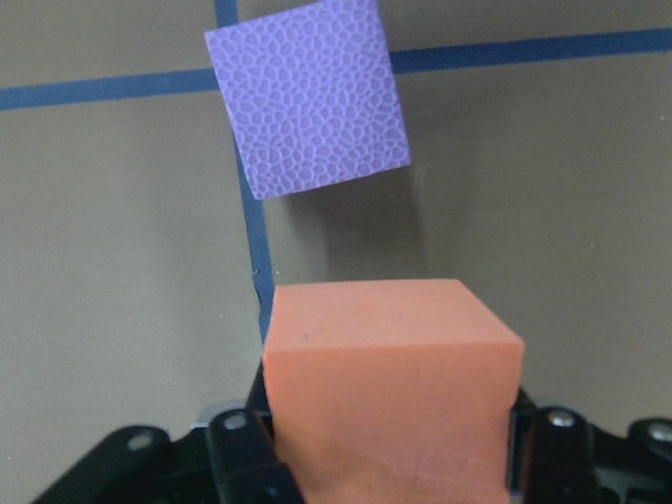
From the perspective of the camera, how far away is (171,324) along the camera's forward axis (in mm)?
258

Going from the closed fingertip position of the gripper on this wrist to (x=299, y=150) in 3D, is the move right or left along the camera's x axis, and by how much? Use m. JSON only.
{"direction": "left", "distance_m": 0.027}

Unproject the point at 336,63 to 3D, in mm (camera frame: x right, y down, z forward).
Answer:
(-3, -62, 163)

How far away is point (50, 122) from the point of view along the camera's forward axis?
0.755 feet

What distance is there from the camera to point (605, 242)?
0.246m

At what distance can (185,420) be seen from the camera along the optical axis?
0.273m

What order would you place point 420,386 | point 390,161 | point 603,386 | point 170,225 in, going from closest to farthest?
point 420,386
point 390,161
point 170,225
point 603,386

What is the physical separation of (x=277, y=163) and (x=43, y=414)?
214 millimetres

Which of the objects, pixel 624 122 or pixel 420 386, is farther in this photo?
pixel 624 122

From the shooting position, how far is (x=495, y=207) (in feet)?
0.791

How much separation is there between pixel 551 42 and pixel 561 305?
0.128 metres

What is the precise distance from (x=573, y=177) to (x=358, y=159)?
0.125 meters

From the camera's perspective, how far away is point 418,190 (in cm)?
23.9

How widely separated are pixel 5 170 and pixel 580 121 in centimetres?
27.5

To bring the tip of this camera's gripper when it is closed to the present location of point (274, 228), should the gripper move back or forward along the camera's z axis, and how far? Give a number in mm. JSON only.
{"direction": "forward", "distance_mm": 85}

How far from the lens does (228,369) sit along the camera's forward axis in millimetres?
264

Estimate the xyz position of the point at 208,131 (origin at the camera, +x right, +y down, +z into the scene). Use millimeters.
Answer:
(-64, -56, 231)

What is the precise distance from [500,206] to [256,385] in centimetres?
16.2

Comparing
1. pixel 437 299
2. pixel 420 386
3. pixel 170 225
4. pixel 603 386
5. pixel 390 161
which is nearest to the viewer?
pixel 420 386

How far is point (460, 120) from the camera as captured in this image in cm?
23.0

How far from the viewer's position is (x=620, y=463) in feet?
0.325

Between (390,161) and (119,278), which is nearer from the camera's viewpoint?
(390,161)

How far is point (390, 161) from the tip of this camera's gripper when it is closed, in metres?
0.071

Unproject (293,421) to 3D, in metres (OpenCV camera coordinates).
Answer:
(-0.012, 0.040, 0.115)

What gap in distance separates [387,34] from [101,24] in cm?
12.8

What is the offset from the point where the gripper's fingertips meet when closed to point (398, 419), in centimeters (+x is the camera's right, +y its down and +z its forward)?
(0.1, 0.1, -4.4)

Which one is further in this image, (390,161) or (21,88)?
(21,88)
